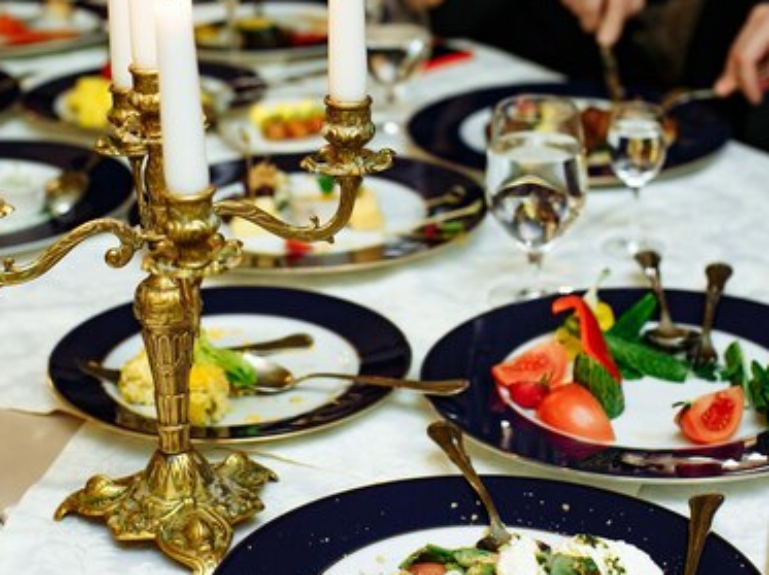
For this image, determine the depth of the navy blue plate near x=631, y=462.
It's 158 cm away.
What's the range from the camera to the silver spoon near x=289, y=380?
Around 173 cm.
For the wine glass near x=535, y=180 and the spot at x=695, y=547, which is farther from the camera?
Probably the wine glass near x=535, y=180.
How much distance separates the camera from the gold rimmed plate near x=246, y=324?
About 184 cm from the camera.
